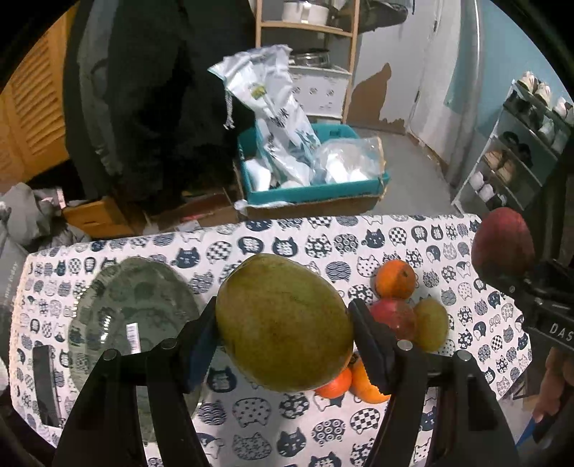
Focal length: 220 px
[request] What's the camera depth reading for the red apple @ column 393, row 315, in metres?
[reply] 0.228
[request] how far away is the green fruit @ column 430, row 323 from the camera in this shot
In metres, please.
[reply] 0.227
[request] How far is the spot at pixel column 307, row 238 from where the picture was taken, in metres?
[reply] 0.338
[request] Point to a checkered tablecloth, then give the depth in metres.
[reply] no checkered tablecloth in this image
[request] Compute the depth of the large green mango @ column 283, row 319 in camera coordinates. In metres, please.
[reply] 0.077
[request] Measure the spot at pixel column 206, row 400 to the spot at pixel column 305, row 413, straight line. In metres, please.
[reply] 0.116
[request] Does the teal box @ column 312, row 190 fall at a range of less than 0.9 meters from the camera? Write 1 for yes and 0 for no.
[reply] 1
